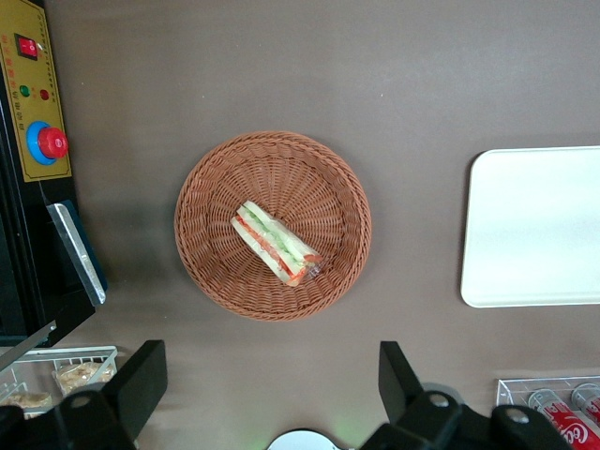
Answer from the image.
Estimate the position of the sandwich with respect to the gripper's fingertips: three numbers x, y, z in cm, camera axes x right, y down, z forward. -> (-0.7, -1.6, 32.5)
